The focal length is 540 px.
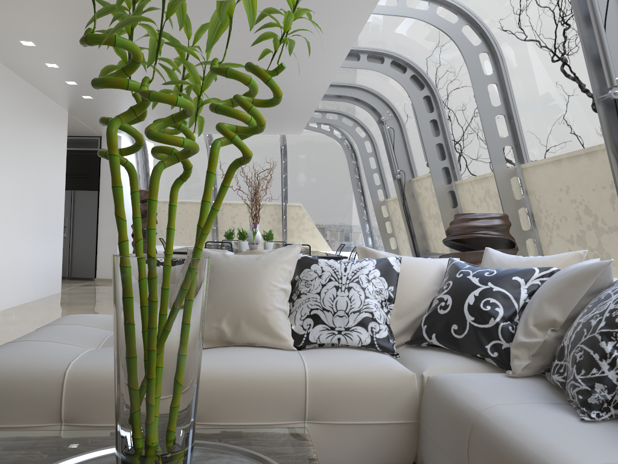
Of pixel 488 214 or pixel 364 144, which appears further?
pixel 364 144

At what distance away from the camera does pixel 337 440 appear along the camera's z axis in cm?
211

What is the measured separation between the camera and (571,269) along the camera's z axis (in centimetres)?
205

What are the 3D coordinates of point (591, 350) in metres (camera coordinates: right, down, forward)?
(0.87, 0.36, 1.65)

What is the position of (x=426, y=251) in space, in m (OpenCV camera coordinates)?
(1.75, 0.29, 7.96)

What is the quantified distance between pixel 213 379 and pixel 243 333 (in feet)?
1.22

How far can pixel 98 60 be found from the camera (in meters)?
5.98

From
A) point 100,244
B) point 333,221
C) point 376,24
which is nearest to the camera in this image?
point 376,24

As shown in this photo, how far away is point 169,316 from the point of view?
105cm

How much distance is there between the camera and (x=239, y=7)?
4.48m

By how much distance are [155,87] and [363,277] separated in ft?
17.7

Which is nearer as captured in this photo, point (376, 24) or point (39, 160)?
point (376, 24)

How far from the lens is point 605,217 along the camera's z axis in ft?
13.1

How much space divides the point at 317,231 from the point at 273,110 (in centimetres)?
399

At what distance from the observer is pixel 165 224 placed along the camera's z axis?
1192 centimetres

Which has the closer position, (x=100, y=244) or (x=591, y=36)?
(x=591, y=36)

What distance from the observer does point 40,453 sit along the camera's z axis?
4.43ft

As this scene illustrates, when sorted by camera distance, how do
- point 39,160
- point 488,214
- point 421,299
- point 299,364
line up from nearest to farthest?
point 299,364 < point 421,299 < point 488,214 < point 39,160

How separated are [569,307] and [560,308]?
0.13ft

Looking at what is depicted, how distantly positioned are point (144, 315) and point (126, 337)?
2.4 inches

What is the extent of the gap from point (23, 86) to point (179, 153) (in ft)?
22.8

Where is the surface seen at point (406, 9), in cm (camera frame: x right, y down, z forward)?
(88, -202, 485)

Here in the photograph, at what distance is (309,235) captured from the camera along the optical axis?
456 inches
